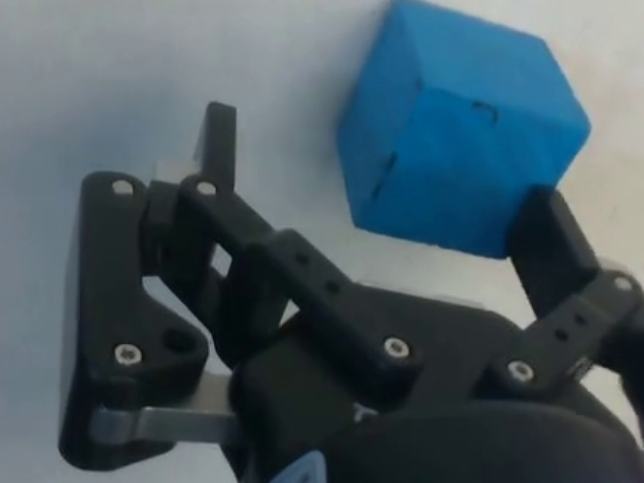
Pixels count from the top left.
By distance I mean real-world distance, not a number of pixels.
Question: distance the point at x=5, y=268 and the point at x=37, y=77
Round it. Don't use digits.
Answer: Nine centimetres.

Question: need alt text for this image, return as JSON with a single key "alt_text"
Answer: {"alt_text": "Black robotic gripper with its fingers open near a blue cube on a pale surface"}

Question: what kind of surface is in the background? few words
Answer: Plain, pale, whitish surface

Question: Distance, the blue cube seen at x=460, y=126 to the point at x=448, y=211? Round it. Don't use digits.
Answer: Three centimetres.

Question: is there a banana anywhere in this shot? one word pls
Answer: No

